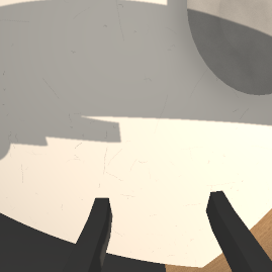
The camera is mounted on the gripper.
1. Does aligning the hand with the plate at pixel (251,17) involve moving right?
yes
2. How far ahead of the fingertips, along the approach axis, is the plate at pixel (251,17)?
8.5 centimeters
